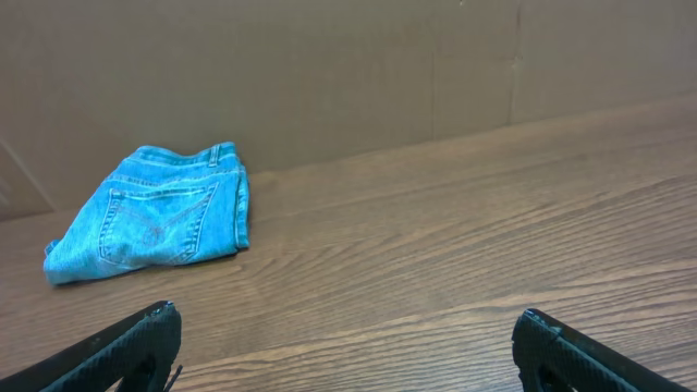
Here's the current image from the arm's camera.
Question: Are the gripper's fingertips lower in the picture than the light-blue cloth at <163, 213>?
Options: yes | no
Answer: yes

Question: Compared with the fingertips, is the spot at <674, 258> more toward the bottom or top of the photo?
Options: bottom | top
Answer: top

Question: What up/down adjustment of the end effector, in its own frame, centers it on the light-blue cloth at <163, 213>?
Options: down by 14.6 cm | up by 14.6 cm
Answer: down by 14.6 cm

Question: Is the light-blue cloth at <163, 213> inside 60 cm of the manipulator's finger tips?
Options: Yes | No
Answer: Yes

